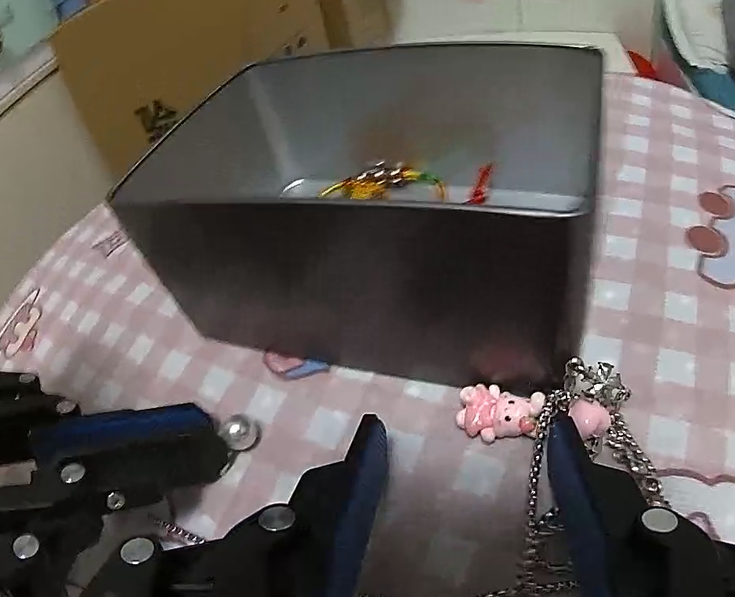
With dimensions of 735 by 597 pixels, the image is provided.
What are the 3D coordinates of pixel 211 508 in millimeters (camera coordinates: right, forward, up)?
(-50, 133, -62)

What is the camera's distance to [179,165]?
0.541ft

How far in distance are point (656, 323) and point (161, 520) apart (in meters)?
0.170

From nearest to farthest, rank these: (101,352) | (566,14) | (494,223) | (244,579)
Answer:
(244,579)
(494,223)
(101,352)
(566,14)

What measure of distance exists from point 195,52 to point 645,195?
0.730 metres

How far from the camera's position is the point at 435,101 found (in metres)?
0.170

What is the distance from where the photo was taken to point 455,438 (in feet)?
0.423

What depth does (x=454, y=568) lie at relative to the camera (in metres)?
0.105

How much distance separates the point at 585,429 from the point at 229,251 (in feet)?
0.352

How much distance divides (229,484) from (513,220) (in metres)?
0.112

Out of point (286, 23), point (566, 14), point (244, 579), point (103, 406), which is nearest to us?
point (244, 579)

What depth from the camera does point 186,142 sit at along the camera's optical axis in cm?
16.5

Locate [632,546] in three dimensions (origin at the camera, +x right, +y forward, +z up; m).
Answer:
(0.042, 0.064, -0.042)

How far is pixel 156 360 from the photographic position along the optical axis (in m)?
0.180

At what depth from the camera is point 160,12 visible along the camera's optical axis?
62.2cm

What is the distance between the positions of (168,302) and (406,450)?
0.417 feet

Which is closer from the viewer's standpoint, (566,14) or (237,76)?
(237,76)

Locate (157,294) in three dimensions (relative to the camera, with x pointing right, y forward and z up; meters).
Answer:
(-0.097, 0.207, 0.002)

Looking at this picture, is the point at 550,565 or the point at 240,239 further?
the point at 240,239

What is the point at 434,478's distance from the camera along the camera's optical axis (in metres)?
0.123

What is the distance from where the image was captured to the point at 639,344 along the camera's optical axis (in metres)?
0.131

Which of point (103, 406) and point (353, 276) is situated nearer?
point (353, 276)

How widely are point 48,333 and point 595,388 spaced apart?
9.90 inches
